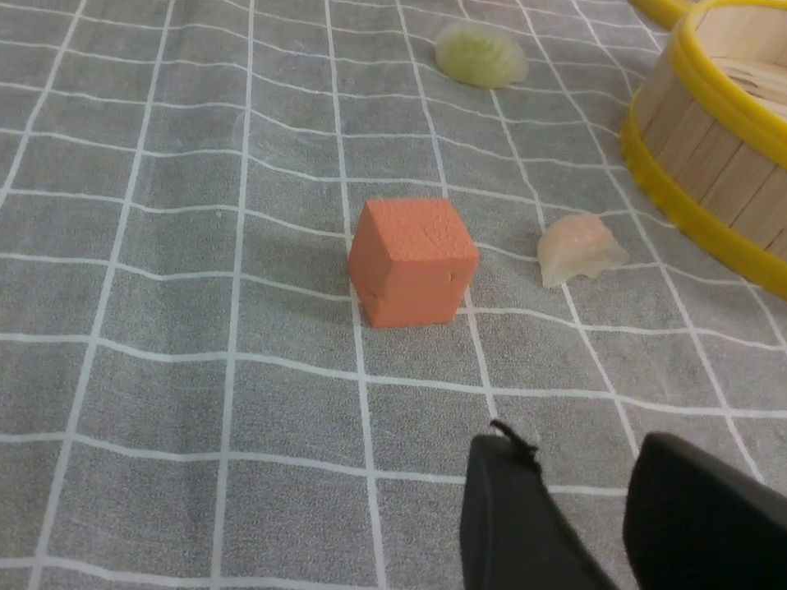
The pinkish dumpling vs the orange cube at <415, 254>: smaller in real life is the pinkish dumpling.
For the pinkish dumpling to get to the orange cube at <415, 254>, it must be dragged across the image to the left.
